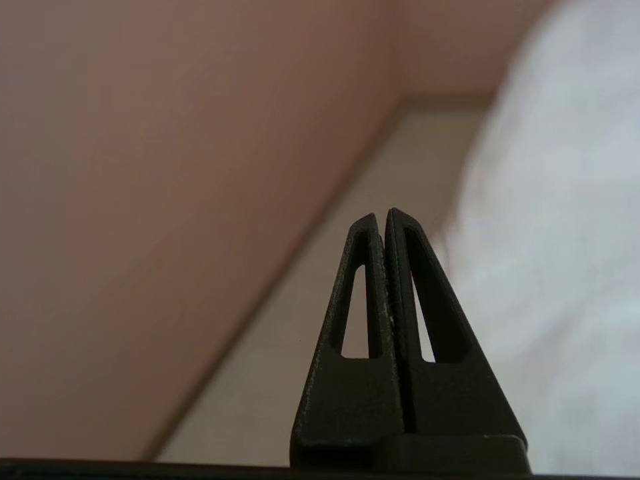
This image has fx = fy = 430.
The spot at (238, 349) is it farther from camera than the spot at (547, 149)? Answer in JSON.
=> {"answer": true}
Estimate the distance from the camera to the spot at (530, 393). Use cm. Answer in JSON.
=> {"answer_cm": 27.3}
What distance separates the spot at (481, 255) from the camera in cm? Answer in JSON.
=> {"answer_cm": 40.5}
The spot at (249, 385) or the spot at (639, 422): which one is farther away from the camera? Answer in JSON.
=> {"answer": "spot at (249, 385)"}
Depth of the spot at (490, 272) from the viewer in cm? Answer in JSON.
=> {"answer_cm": 38.1}
